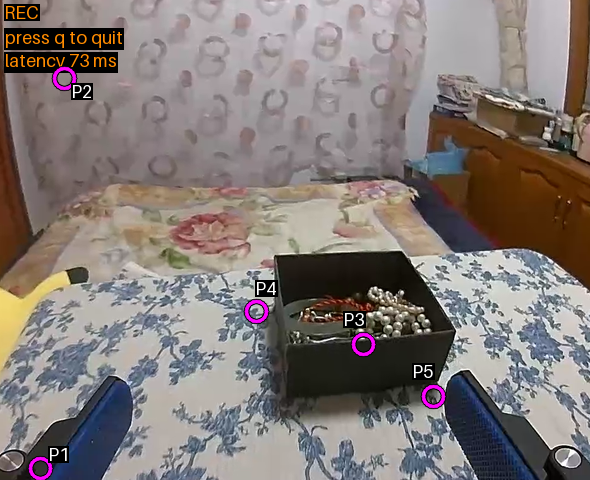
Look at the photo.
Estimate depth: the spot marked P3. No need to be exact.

26 cm, roughly.

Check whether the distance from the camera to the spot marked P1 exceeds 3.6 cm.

Yes

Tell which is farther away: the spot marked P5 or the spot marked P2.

Farther: the spot marked P2

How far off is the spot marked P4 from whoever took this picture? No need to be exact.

It's roughly 38 cm from the lens.

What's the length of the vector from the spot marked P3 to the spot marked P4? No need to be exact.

The distance is about 15 cm.

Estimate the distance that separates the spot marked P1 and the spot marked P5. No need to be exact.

That's roughly 29 cm.

